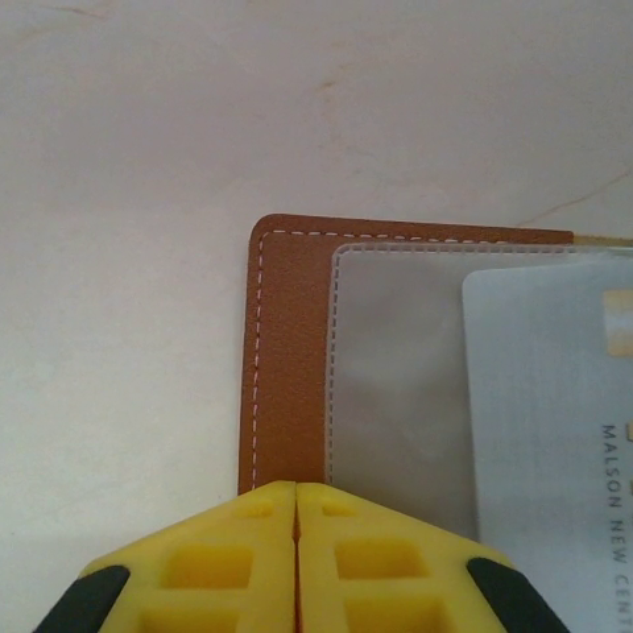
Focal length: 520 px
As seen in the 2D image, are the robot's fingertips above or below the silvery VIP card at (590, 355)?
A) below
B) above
A) below

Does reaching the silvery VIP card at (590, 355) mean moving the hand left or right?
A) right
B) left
A) right

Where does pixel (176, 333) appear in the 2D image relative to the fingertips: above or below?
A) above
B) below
A) above

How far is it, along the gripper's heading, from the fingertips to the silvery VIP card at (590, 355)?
1.1 centimetres

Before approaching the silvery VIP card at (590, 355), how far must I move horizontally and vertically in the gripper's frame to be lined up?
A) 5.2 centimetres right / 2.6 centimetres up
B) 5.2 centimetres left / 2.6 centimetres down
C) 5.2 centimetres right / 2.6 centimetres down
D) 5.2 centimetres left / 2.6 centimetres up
A) 5.2 centimetres right / 2.6 centimetres up

